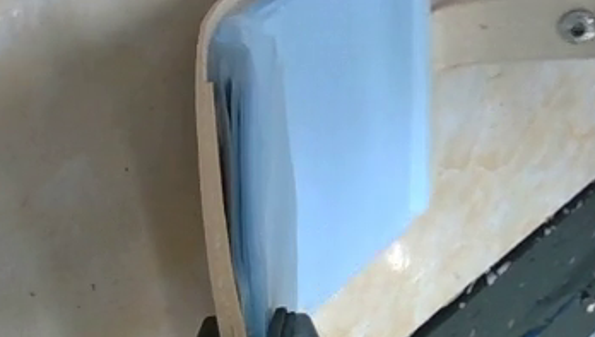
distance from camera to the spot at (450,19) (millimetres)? Close to 224 millimetres.
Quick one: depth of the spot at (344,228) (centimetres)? About 21.0 centimetres from the camera.
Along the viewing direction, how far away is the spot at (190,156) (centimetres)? It's 17.1 centimetres away.
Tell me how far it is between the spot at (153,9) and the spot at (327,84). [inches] About 2.0 inches, straight-line.
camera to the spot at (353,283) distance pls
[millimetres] Roughly 241 millimetres from the viewpoint.
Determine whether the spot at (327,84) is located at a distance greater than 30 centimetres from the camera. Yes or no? No
